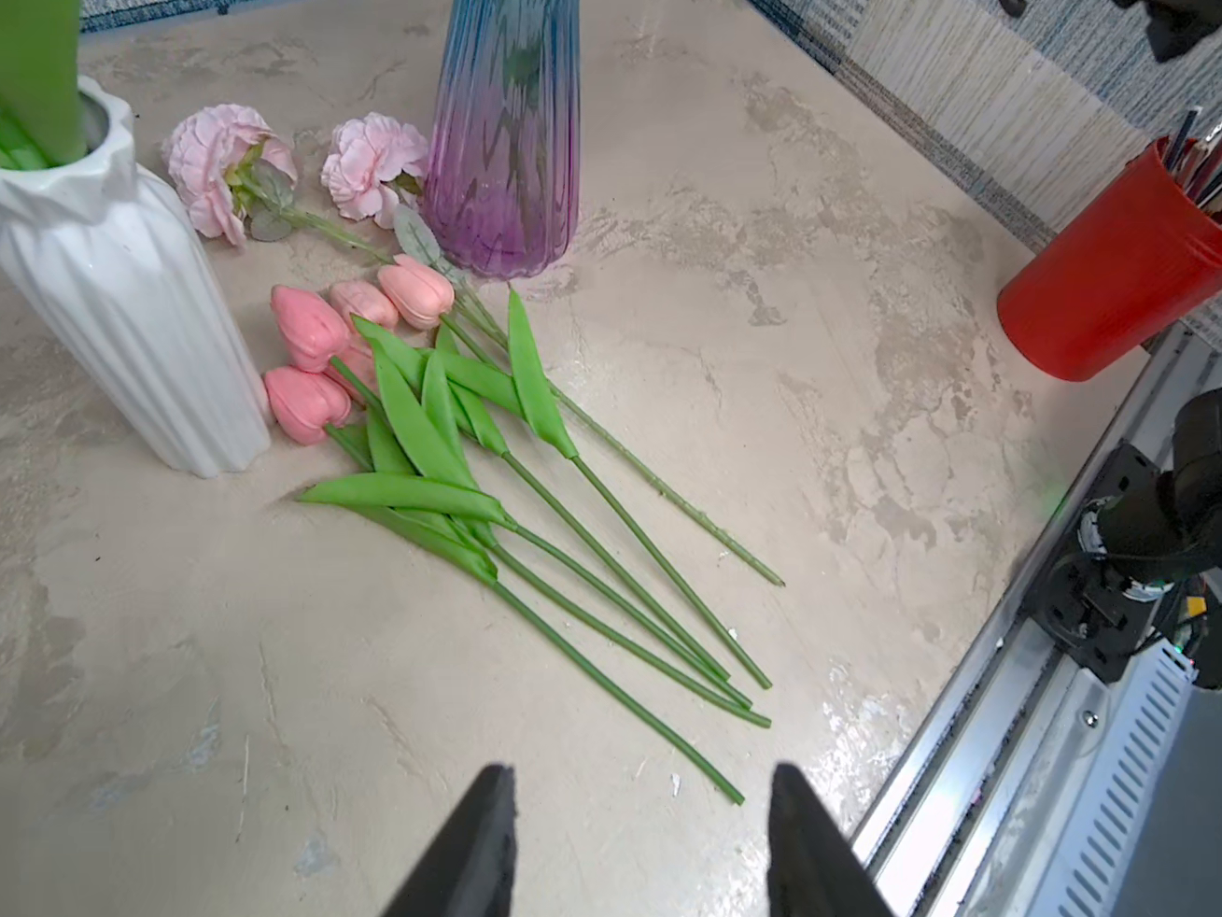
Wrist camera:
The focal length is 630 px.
The breadth of the red pen cup is about 10 cm.
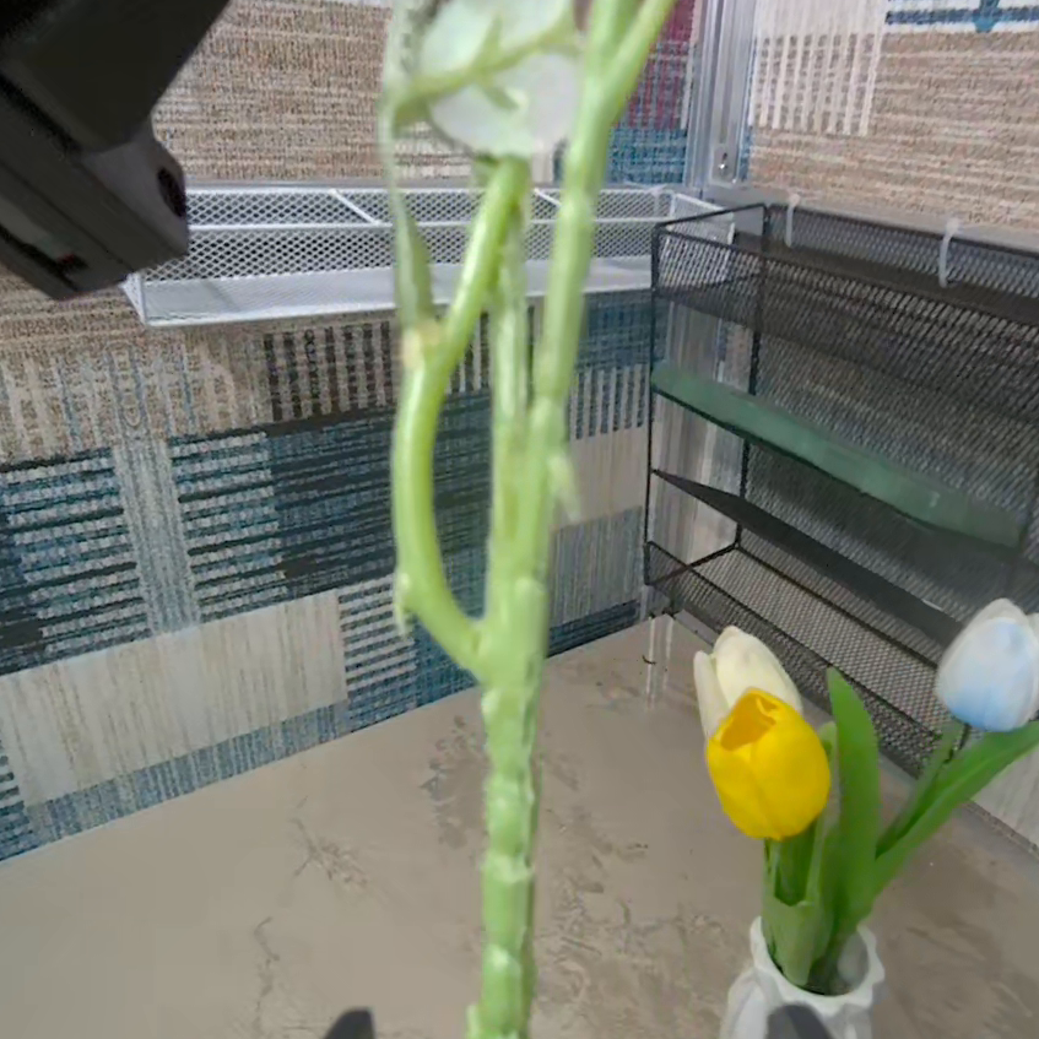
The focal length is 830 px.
The breadth of the yellow tulip @ (764, 752) is about 4 cm.
